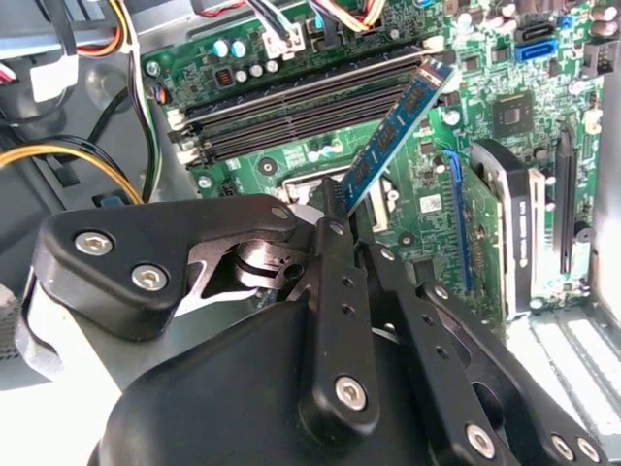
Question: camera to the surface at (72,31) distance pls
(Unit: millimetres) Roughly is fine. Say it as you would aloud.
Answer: one hundred fifty-three millimetres

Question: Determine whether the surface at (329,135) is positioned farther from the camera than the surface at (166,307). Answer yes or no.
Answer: yes

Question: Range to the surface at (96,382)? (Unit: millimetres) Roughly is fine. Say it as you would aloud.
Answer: sixty-six millimetres

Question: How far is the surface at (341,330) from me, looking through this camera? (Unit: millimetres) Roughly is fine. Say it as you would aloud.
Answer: seventy-nine millimetres

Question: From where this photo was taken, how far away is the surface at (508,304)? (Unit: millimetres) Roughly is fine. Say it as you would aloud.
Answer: one hundred ninety-nine millimetres

